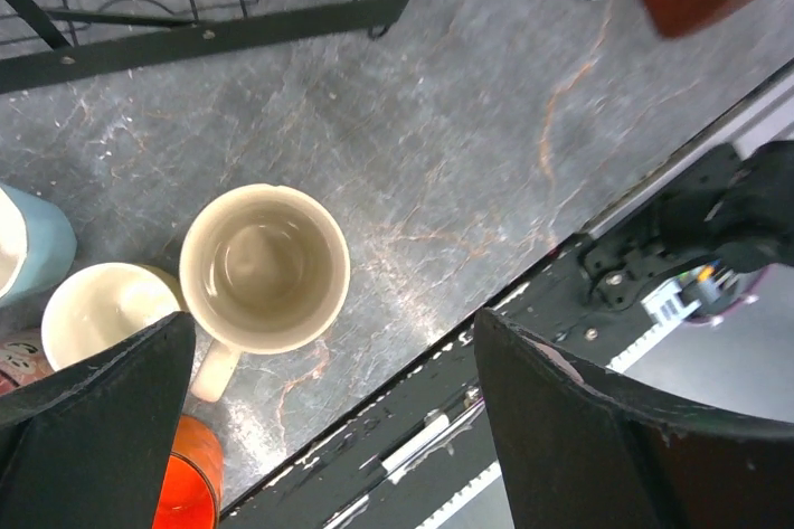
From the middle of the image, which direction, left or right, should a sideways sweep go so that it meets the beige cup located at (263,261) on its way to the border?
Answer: left
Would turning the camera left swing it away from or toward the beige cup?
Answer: toward
